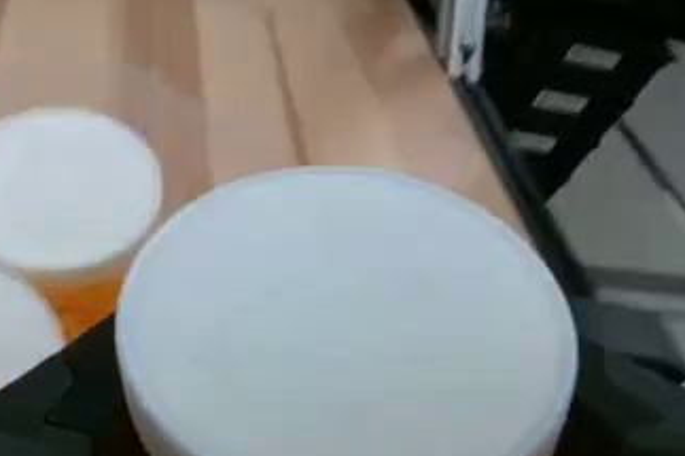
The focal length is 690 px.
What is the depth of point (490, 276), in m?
0.07
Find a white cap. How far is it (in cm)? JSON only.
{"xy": [348, 342], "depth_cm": 6.7}
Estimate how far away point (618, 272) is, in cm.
171.8
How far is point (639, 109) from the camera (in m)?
2.42
